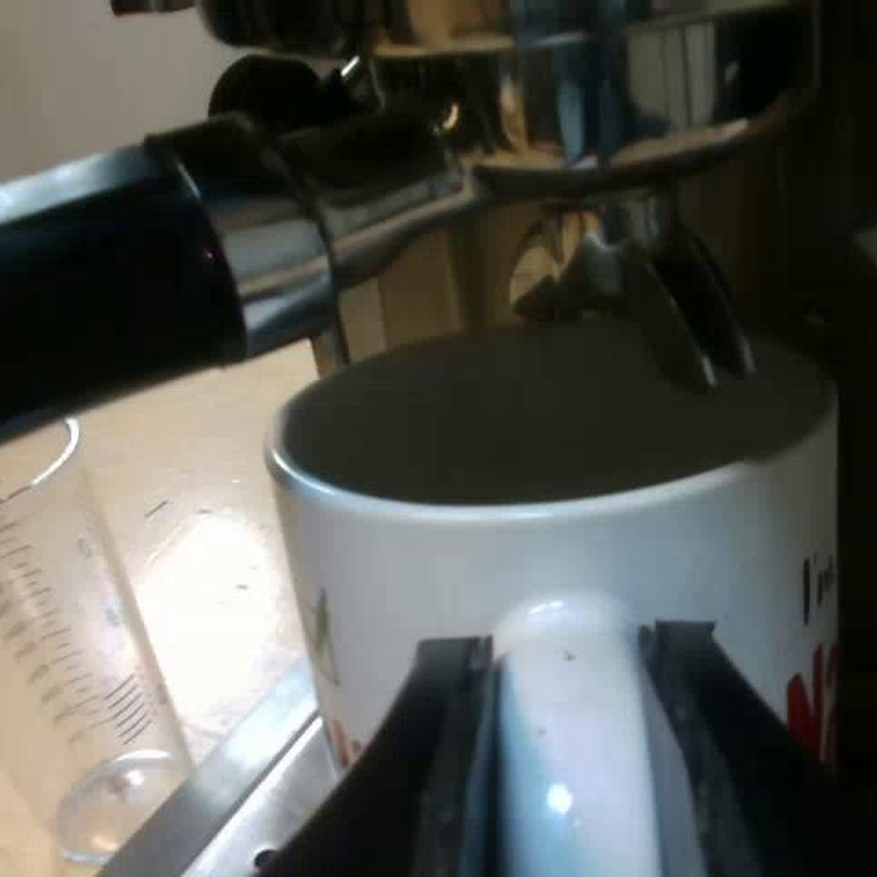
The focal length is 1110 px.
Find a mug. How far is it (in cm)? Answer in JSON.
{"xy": [554, 494], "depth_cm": 13.0}
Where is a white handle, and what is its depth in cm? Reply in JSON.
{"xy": [558, 713], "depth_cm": 10.3}
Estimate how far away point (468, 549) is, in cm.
12.7
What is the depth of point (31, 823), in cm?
31.0
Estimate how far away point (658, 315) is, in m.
0.15
